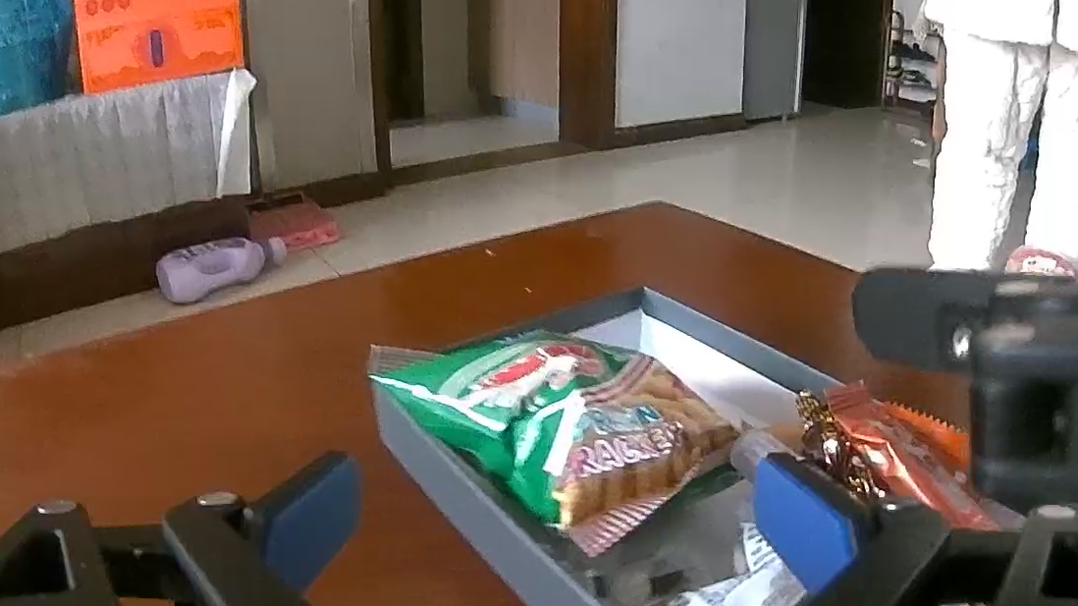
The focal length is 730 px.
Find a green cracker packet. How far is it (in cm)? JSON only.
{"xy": [587, 431], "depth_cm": 23.5}
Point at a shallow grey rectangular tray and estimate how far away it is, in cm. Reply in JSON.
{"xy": [538, 560], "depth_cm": 22.8}
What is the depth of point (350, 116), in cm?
224.6
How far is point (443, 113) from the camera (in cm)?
370.0
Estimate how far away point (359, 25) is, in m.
2.152
